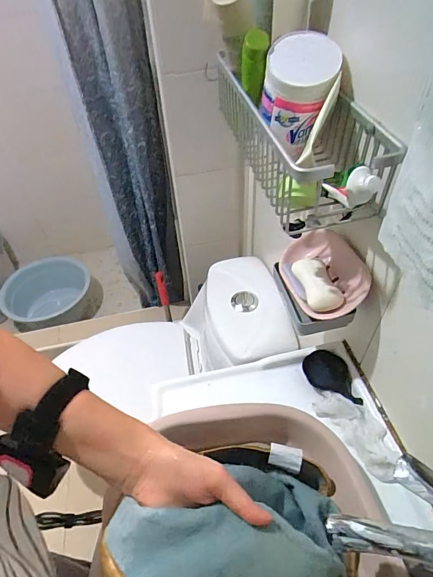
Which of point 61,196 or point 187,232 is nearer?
point 187,232

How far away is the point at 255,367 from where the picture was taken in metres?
0.62

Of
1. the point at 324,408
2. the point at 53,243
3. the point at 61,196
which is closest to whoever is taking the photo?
the point at 324,408

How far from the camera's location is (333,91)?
0.45 m

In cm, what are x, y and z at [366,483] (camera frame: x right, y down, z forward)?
(19.4, 25.3, 48.6)

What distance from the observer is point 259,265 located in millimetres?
1032

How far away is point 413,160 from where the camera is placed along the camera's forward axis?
0.33 metres

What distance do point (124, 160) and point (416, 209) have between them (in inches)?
35.32

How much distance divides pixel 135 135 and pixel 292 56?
62.9 centimetres

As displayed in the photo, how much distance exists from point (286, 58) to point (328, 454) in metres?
0.50

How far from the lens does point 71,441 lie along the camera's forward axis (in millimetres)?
321

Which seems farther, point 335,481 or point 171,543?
point 335,481

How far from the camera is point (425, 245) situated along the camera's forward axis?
12.51 inches

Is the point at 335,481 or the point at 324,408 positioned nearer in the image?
the point at 335,481

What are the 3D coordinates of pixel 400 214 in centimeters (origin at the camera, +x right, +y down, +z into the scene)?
(17.5, -7.0, 35.6)

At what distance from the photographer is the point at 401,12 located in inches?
20.53

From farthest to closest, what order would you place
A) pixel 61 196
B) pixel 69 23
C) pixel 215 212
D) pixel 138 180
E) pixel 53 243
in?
pixel 53 243 → pixel 61 196 → pixel 215 212 → pixel 138 180 → pixel 69 23

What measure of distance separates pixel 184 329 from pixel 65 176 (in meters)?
1.29

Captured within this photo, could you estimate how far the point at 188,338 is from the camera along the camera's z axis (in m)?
1.22

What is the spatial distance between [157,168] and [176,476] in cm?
92.3

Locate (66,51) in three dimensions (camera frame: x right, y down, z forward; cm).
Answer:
(-36.1, -57.1, 89.8)

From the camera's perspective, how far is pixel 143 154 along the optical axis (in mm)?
1032

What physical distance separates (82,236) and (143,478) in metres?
2.21
